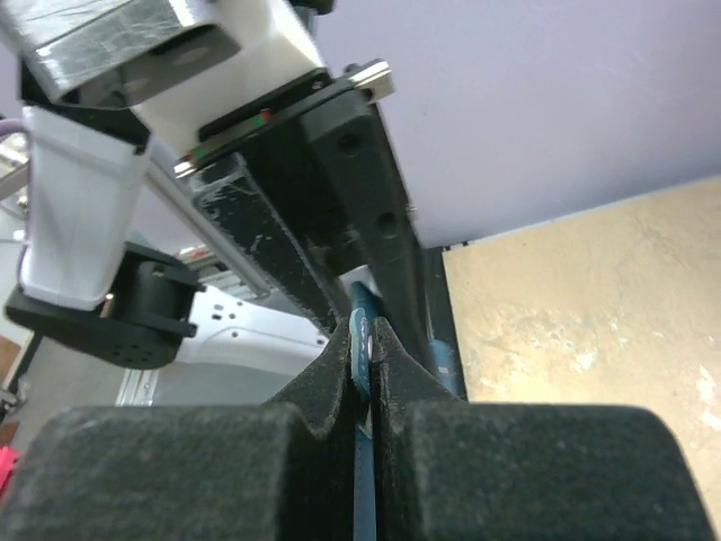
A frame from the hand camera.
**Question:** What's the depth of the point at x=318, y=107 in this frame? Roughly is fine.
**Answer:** 136 millimeters

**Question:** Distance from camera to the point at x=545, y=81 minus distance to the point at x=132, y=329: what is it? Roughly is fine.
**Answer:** 200 millimeters

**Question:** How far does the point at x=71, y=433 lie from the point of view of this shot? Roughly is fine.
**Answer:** 33 millimeters

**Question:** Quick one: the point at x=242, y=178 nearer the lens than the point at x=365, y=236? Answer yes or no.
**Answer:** yes

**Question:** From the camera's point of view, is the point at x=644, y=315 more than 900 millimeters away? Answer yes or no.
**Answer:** no

